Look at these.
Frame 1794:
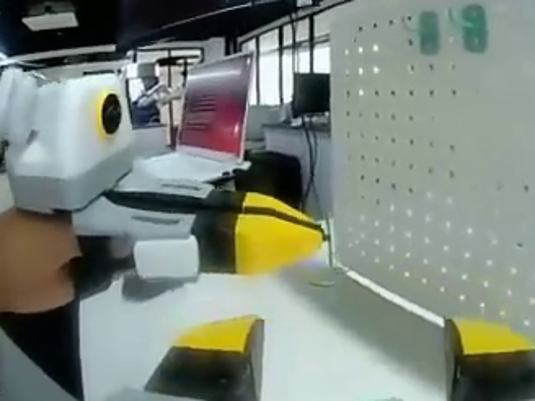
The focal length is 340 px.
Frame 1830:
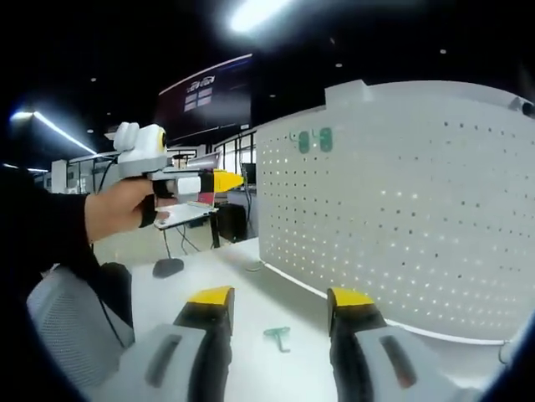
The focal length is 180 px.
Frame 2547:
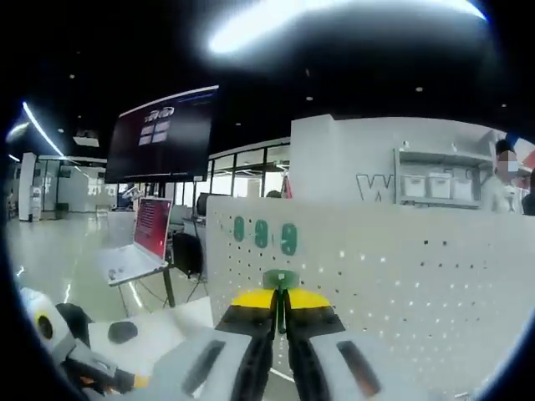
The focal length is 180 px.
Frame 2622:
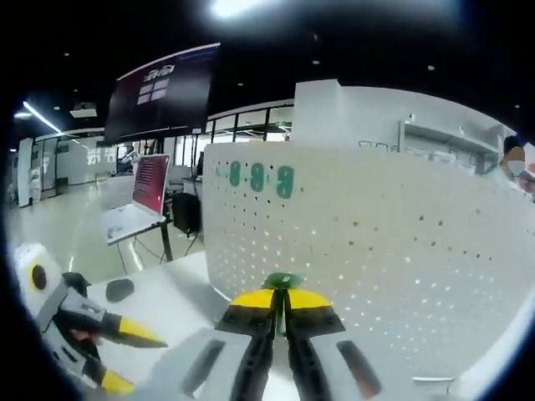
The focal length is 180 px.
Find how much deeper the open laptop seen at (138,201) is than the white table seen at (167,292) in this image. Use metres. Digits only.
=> 0.270
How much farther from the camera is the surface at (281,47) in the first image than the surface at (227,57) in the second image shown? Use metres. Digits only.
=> 4.139
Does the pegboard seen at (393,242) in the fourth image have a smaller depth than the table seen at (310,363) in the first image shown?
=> yes
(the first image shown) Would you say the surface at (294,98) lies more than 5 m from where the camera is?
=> no
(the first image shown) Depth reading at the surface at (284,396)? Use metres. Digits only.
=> 0.282
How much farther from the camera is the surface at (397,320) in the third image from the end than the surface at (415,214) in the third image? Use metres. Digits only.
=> 0.057
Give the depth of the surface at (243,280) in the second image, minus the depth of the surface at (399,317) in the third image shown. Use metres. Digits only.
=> 0.256
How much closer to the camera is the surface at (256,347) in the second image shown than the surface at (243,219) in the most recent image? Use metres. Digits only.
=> 0.093
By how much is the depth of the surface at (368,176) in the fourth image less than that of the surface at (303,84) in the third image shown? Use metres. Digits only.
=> 1.838
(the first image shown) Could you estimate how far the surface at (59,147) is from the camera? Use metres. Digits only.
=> 0.144
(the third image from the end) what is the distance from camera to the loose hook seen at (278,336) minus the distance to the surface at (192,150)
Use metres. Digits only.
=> -5.133
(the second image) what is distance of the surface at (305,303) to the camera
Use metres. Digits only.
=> 0.322
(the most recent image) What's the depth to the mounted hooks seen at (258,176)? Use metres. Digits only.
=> 0.268
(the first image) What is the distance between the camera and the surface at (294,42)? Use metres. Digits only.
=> 4.576
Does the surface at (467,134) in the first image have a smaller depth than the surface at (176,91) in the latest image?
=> yes
